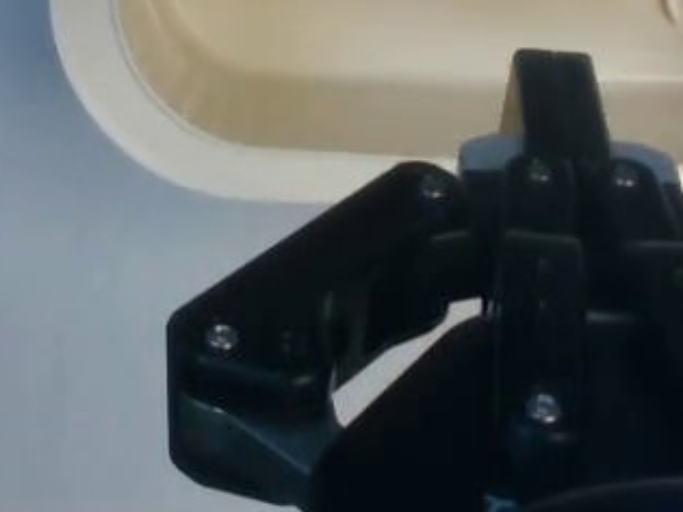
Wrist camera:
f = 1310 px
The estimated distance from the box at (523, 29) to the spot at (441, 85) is two inches.
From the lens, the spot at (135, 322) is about twenty-six inches away.
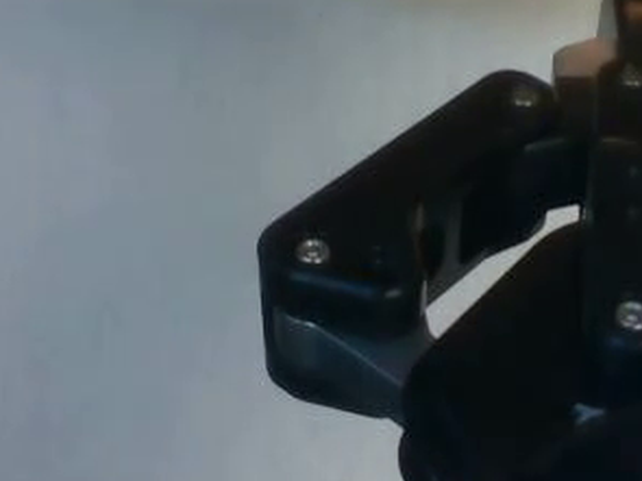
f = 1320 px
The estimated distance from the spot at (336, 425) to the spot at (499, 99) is twelve inches.
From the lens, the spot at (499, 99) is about seven inches away.
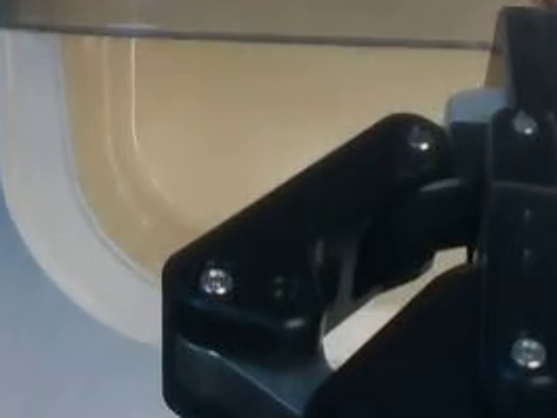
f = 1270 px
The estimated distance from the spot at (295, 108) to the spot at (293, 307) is sixteen inches.
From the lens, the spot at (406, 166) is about seven inches away.
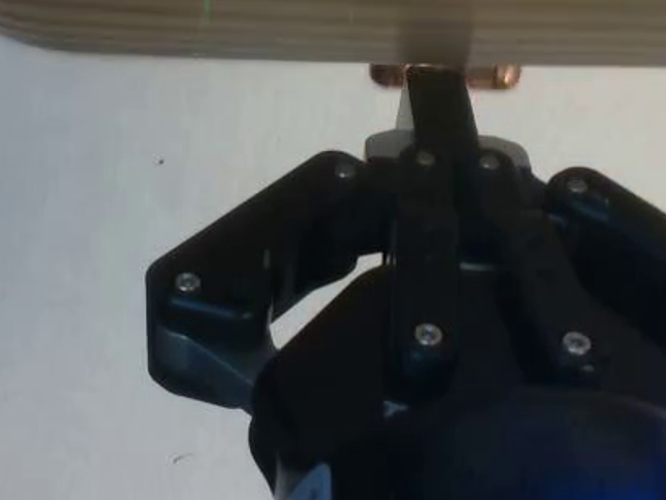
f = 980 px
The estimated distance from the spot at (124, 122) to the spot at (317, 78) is four inches.
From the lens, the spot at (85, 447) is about twenty-four inches away.
